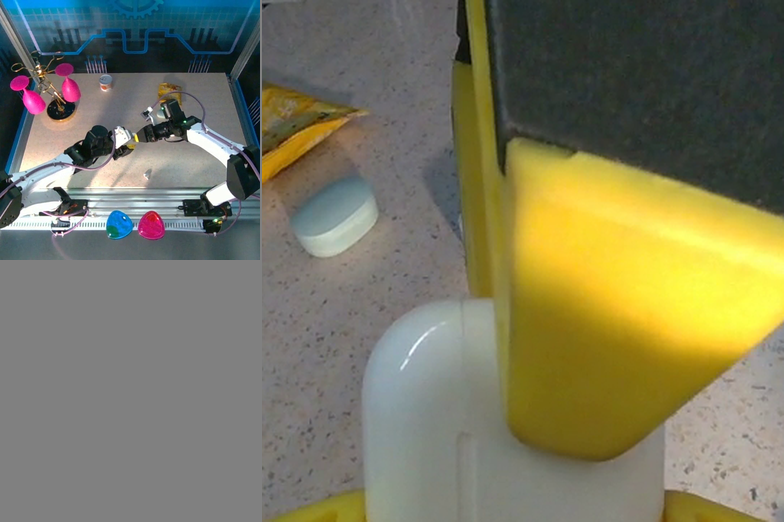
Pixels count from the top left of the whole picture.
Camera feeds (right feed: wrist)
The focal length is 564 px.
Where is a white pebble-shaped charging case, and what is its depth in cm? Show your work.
Pixel: (496, 509)
Edges: (365, 482), (661, 482)
Apparent span = 661 - 365 = 296 px
True span: about 4.1 cm
Depth = focal length * true span / apparent span = 564 * 4.1 / 296 = 7.8 cm
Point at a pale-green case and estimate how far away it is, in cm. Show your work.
Pixel: (337, 214)
Edges: (300, 244), (372, 191)
Apparent span = sqrt((372 - 300)^2 + (244 - 191)^2) = 89 px
True span: about 5.7 cm
Depth = focal length * true span / apparent span = 564 * 5.7 / 89 = 36.1 cm
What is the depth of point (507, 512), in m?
0.07
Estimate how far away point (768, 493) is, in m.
0.24
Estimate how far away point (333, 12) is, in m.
0.59
